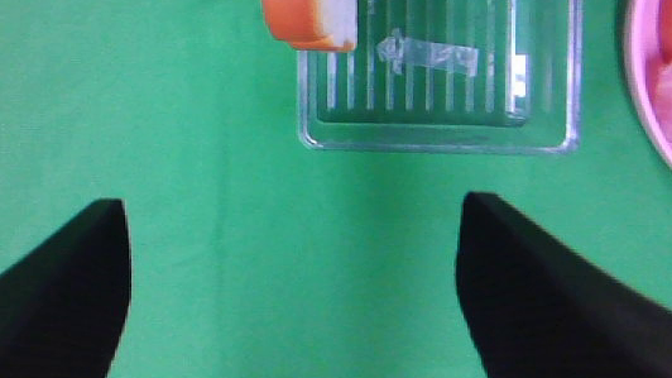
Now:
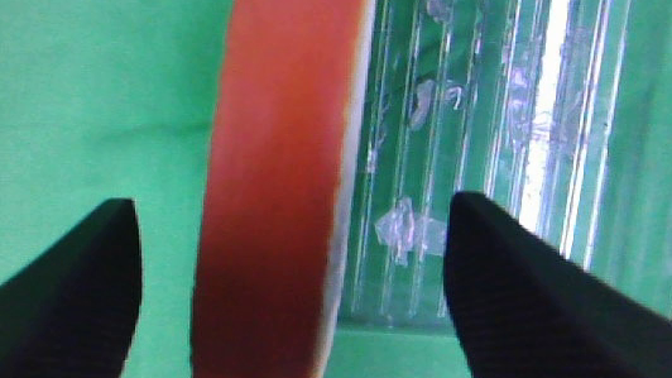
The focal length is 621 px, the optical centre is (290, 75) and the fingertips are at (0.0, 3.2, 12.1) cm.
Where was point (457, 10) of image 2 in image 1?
out of view
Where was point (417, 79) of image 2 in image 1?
out of view
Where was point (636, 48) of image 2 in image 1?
out of view
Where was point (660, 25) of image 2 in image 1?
out of view
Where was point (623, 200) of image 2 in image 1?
[546, 18]
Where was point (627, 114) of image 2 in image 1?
out of view
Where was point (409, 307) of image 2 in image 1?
[407, 101]
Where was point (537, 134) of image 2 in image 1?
out of view
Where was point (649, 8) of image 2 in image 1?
out of view
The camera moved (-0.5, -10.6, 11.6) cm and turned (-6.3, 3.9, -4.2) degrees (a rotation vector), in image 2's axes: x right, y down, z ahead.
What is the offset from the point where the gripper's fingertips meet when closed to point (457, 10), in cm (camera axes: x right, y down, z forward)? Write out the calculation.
Same point in image 1: out of view, so can't triangulate
Depth by eye ≈ 22.3 cm
Right of the camera = (x − centre x) × depth ÷ focal length = (457 − 290) × 22.3 ÷ 621 = 6.0 cm
Down from the camera = (y − centre y) × depth ÷ focal length = (10 − 75) × 22.3 ÷ 621 = -2.3 cm
Offset = (right, down, depth) − fingertips = (6.0, -2.3, 22.3) − (0.0, 3.2, 12.1) = (6.0, -5.5, 10.2) cm
Would closing now pinch that exact spot? no
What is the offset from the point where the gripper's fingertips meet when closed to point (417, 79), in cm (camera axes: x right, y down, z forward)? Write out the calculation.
Same point in image 1: out of view, so can't triangulate
Depth by eye ≈ 22.6 cm
Right of the camera = (x − centre x) × depth ÷ focal length = (417 − 290) × 22.6 ÷ 621 = 4.6 cm
Down from the camera = (y − centre y) × depth ÷ focal length = (79 − 75) × 22.6 ÷ 621 = 0.1 cm
Offset = (right, down, depth) − fingertips = (4.6, 0.1, 22.6) − (0.0, 3.2, 12.1) = (4.6, -3.1, 10.5) cm
Would closing now pinch that exact spot? no
